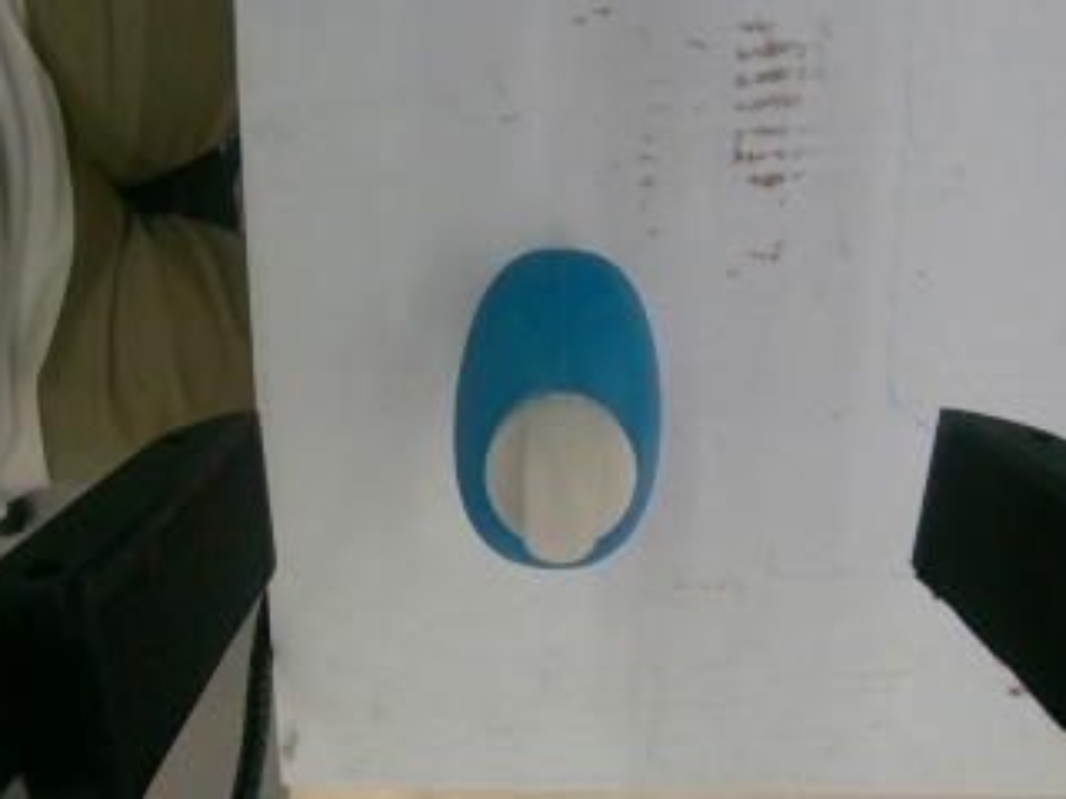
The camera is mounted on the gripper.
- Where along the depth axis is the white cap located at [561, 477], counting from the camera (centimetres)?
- It's 15.0 cm away.
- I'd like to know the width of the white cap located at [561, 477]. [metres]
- Looks like 0.033 m.
